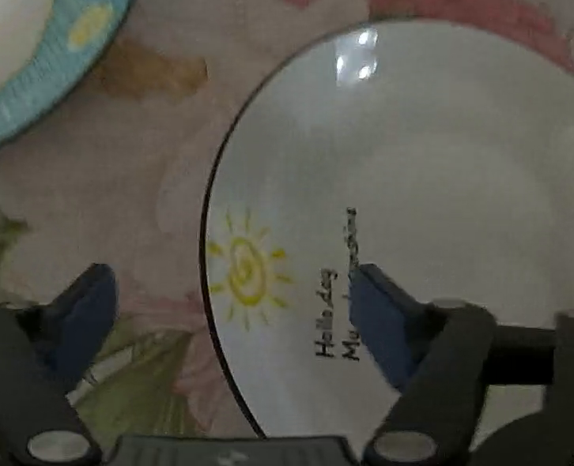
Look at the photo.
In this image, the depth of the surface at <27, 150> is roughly 21 centimetres.
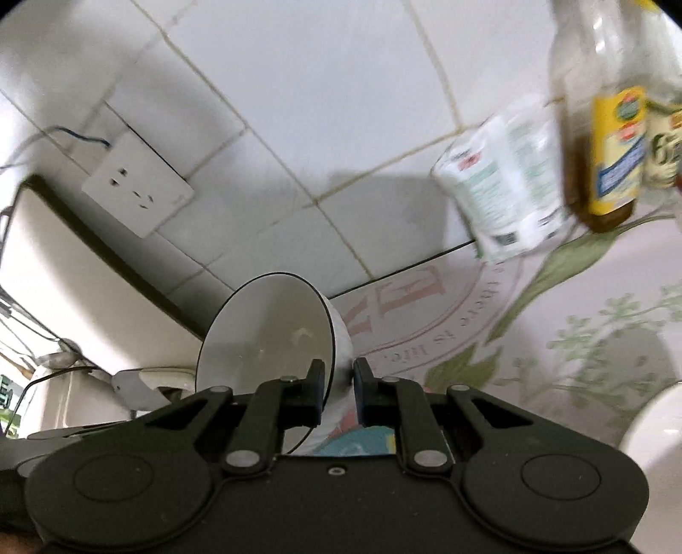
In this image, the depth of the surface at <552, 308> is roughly 24 centimetres.
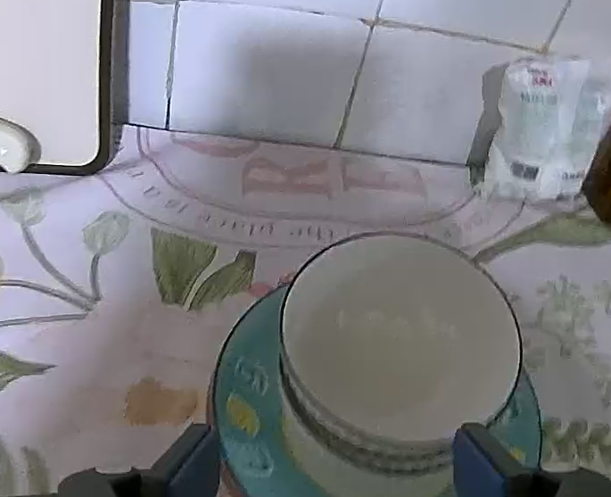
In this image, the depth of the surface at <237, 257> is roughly 46 centimetres.
